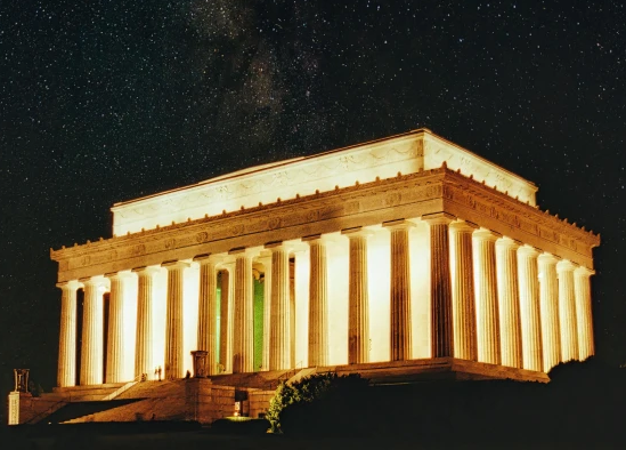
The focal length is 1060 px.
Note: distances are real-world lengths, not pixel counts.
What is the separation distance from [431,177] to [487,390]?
1267 cm

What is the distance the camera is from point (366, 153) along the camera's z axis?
173ft

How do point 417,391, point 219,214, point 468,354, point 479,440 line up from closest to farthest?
point 479,440, point 417,391, point 468,354, point 219,214

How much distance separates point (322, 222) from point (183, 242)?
32.8ft

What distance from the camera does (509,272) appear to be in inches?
2050

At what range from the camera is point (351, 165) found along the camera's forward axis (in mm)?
53172

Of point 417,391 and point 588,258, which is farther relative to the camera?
point 588,258

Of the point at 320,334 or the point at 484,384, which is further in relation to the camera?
the point at 320,334

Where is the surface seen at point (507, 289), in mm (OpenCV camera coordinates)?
(9569, 3161, 51904)

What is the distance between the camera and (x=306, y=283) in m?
56.0

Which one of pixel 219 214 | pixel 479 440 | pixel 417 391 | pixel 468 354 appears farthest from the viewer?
pixel 219 214

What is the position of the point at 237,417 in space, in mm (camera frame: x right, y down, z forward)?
(-3081, 7865, 43265)

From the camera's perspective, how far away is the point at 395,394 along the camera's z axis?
123 ft

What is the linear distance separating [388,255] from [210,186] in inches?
488

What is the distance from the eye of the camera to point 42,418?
5405 cm

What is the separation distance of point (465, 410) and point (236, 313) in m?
21.9

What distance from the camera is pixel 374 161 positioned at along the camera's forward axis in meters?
52.3

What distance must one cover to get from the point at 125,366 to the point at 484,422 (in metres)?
32.7

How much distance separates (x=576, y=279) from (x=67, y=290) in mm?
30386

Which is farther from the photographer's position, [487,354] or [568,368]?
[487,354]

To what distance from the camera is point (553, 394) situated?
1396 inches

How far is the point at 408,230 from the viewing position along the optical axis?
49.1 metres

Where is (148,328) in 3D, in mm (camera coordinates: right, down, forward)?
(-9256, 5817, 59472)
